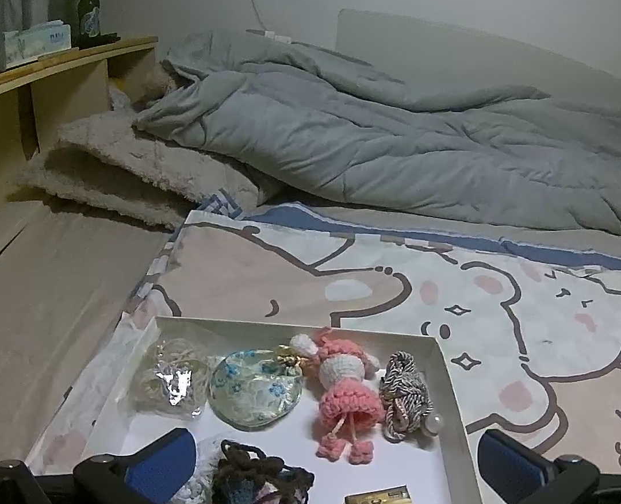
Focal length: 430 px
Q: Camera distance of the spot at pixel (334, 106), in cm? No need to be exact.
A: About 93 centimetres.
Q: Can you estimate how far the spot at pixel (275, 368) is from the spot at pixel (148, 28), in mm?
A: About 1235 millimetres.
